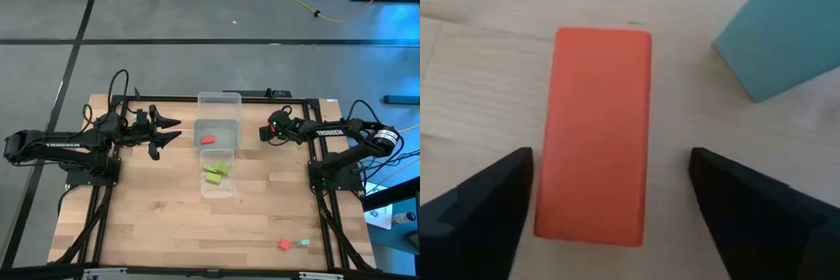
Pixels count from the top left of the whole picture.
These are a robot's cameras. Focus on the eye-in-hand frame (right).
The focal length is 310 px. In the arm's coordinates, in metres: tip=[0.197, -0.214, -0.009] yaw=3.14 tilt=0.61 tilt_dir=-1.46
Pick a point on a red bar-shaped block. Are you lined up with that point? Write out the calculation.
Red bar-shaped block: pixel (592, 131)
Going straight down, the gripper lands at: (616, 161)
Offset right in the picture: about -0.007 m
Offset up in the picture: about 0.008 m
Picture right, in the arm's axes = (cos(yaw), sin(yaw)) = (cos(3.14), sin(3.14)) = (-1.000, 0.002)
Picture up, in the arm's axes = (-sin(yaw), cos(yaw)) = (-0.002, -1.000)
Move = offset right * picture right + offset up * picture up = -0.007 * (-1.000, 0.002) + 0.008 * (-0.002, -1.000) = (0.007, -0.008) m
Goal = tip + move = (0.197, -0.214) + (0.007, -0.008) = (0.204, -0.222) m
Length of the move = sqrt(0.007^2 + (-0.008)^2) = 0.011 m
Lined up (within 0.02 m)? 0.011 < 0.02, so yes
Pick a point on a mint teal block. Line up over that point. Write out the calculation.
Mint teal block: pixel (802, 17)
Going straight down, the gripper lands at: (616, 161)
Offset right in the picture: about 0.049 m
Offset up in the picture: about 0.034 m
Picture right, in the arm's axes = (cos(yaw), sin(yaw)) = (cos(3.14), sin(3.14)) = (-1.000, 0.002)
Picture up, in the arm's axes = (-sin(yaw), cos(yaw)) = (-0.002, -1.000)
Move = offset right * picture right + offset up * picture up = 0.049 * (-1.000, 0.002) + 0.034 * (-0.002, -1.000) = (-0.049, -0.034) m
Goal = tip + move = (0.197, -0.214) + (-0.049, -0.034) = (0.148, -0.248) m
Length of the move = sqrt((-0.049)^2 + (-0.034)^2) = 0.060 m
Lined up to begin with (within 0.02 m)? 0.060 >= 0.02, so no
